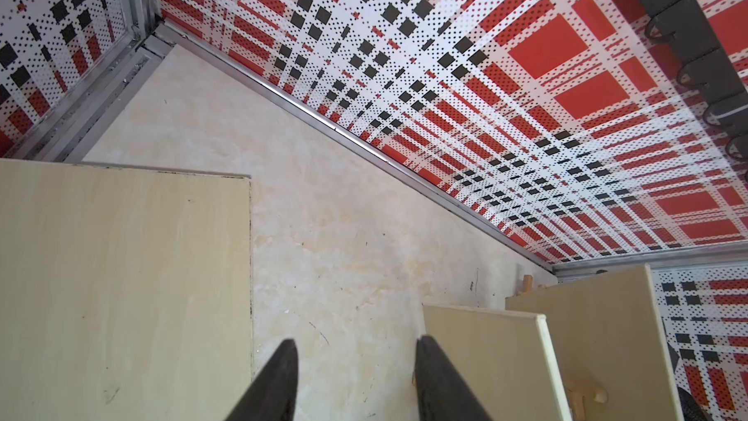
How far in front of the tool tip does the board at <102, 259> sit along the tool axis, ignoring sideways offset? Answer in a sentence. The approach-axis offset between the TCP and the board at <102, 259> is 20.8 centimetres.
Does the end effector need a leftward or rightward shift to align with the board at <102, 259>? Answer in a sentence. The side of the gripper that the board at <102, 259> is on is the left.
